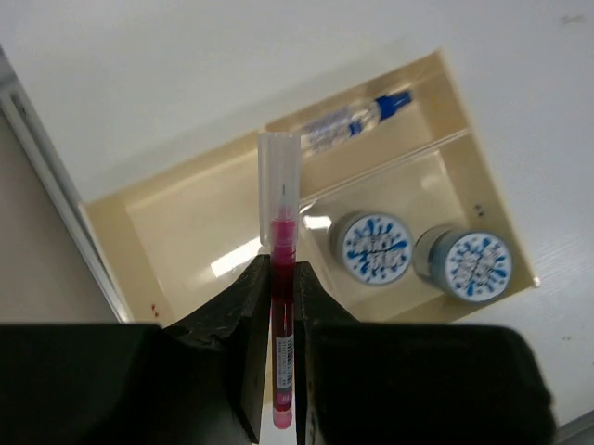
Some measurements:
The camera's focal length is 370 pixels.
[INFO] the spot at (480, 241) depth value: 312 mm
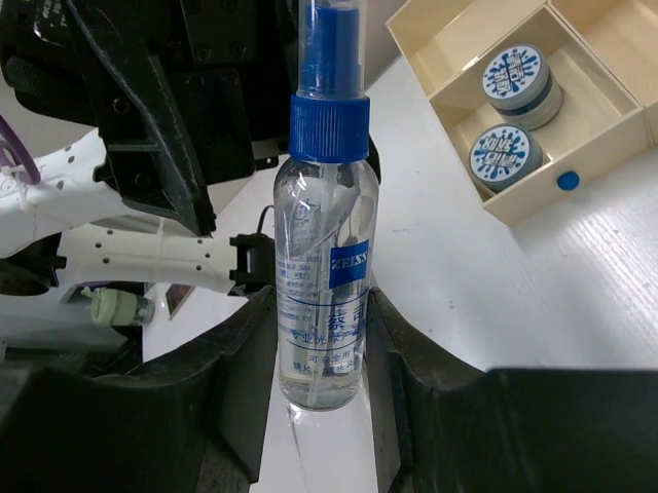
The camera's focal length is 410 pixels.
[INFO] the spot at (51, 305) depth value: 2650 mm
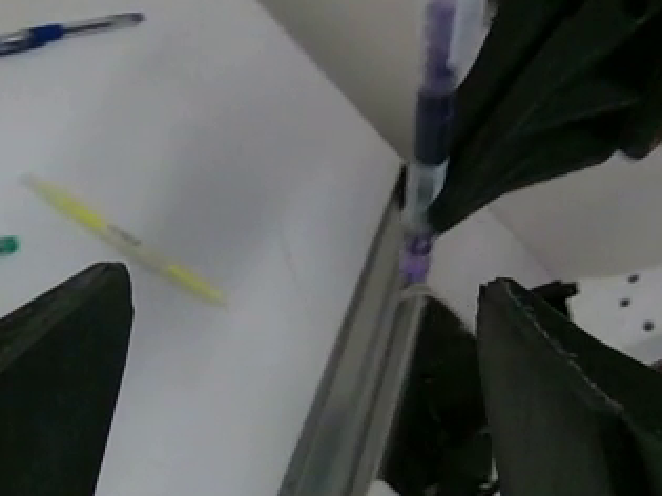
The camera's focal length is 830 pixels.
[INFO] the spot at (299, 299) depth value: 613 mm
